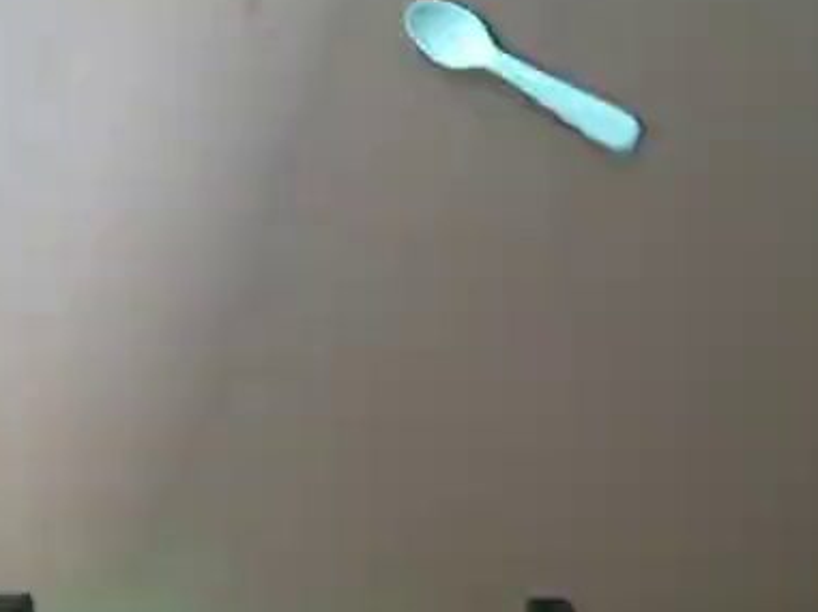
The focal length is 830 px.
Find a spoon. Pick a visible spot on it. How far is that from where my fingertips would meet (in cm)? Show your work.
Where the fingertips would meet: at (287, 606), depth ≈ 15.6 cm
Spoon: at (447, 31), depth ≈ 49.6 cm
Ahead = object depth - fingertip depth = 49.6 - 15.6 = 34.0 cm
Right of the fingertips ≈ 7.7 cm
Down from the fingertips ≈ -22.4 cm
Distance = √(ahead² + right² + down²) = √(34.0² + 7.7² + (-22.4)²) = 41.4 cm
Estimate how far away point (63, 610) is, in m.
0.658
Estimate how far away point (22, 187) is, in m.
0.547
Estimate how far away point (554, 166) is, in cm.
51.8
